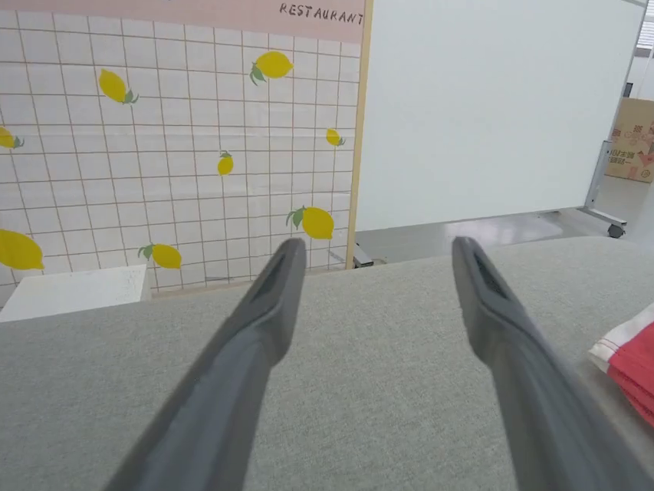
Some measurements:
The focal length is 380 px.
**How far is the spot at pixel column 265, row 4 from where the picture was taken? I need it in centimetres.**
67.4 centimetres

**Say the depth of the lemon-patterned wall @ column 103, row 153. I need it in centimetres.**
70.2 centimetres

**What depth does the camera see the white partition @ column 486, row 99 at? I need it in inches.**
43.3 inches

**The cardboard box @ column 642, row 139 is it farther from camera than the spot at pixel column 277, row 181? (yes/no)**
yes

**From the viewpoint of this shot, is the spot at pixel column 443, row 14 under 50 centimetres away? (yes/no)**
no

